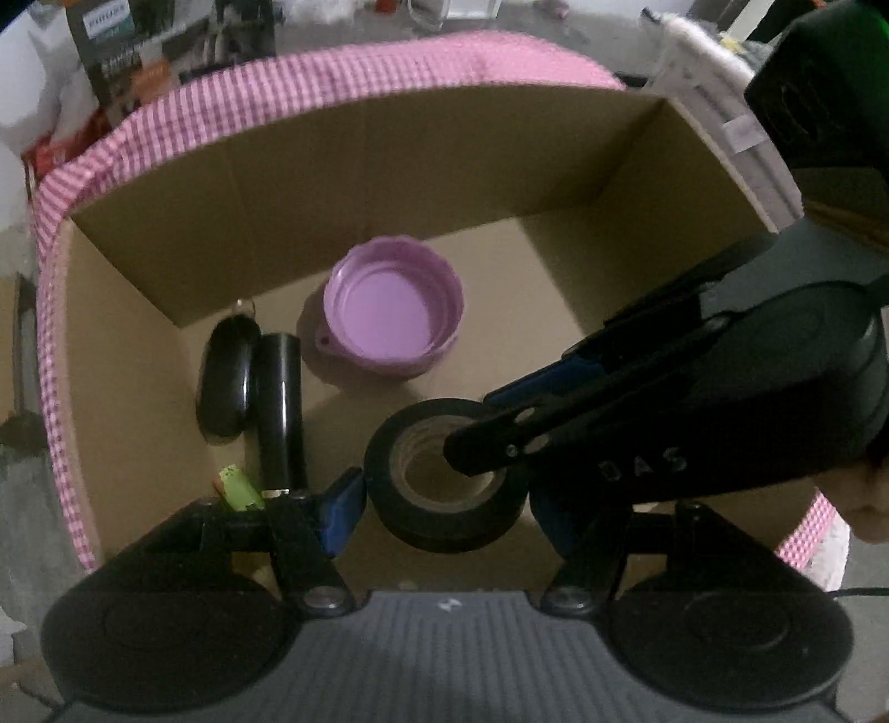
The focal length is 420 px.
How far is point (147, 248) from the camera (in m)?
0.139
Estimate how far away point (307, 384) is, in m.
0.207
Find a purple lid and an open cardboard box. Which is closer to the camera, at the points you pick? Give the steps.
Purple lid: pixel (391, 311), depth ≈ 21.4 cm
Open cardboard box: pixel (389, 167), depth ≈ 17.4 cm
Compare the depths: 17.4 < 21.4
Answer: open cardboard box
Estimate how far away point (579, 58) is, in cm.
35.7
